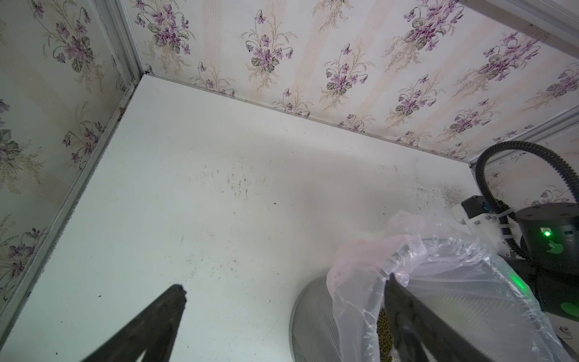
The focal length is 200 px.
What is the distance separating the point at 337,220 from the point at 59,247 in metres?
0.53

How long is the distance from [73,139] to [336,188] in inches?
22.75

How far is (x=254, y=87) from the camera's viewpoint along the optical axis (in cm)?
56.1

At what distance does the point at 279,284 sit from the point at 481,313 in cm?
29.9

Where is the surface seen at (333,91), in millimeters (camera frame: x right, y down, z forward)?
(133, -228, 570)

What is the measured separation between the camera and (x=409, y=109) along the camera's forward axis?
61.6cm

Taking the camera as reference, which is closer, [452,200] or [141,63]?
[141,63]

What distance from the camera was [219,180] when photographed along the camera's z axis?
45.8 centimetres

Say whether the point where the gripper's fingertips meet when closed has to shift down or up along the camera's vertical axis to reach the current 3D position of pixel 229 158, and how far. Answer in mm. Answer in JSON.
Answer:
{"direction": "up", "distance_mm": 96}

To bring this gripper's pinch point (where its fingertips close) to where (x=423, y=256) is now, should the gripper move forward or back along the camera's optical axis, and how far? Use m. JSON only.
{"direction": "forward", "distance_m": 0.109}

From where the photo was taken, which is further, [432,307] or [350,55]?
[350,55]

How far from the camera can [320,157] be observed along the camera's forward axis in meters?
0.57

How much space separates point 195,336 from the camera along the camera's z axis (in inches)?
13.19

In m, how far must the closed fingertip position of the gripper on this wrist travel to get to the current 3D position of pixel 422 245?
0.17

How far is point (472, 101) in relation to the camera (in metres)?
0.59

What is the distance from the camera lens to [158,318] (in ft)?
0.25

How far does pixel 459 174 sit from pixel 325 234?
0.60m

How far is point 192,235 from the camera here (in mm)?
397

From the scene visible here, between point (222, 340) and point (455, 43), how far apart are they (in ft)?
2.46

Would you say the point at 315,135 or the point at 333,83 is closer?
the point at 333,83

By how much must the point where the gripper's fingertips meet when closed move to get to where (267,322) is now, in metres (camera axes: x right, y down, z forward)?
(-0.034, 0.196, 0.277)

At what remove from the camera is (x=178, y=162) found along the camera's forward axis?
44.8 centimetres

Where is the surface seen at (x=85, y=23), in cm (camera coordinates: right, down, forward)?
(-36.6, -26.5, 37.0)

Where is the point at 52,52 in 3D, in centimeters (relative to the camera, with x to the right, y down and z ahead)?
(-37.4, -19.0, 32.5)

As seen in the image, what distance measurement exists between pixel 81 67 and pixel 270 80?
15.12 inches

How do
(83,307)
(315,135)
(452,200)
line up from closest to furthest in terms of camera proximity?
(83,307) → (315,135) → (452,200)

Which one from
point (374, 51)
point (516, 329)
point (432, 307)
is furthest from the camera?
point (374, 51)
